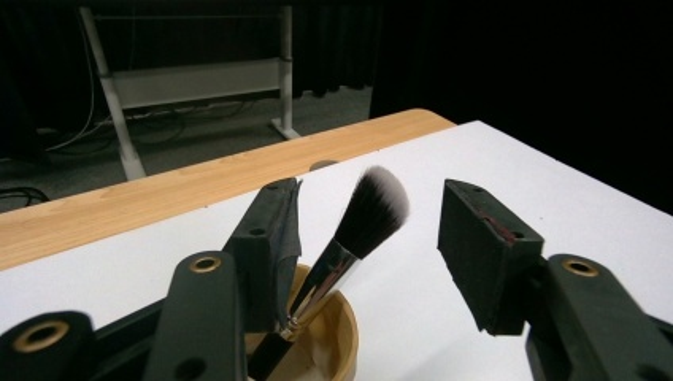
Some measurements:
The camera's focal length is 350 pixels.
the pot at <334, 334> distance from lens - 159 mm
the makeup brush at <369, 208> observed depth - 136 mm
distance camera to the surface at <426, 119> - 536 mm
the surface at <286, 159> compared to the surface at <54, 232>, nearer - the surface at <54, 232>
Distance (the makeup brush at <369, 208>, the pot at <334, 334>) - 65 mm
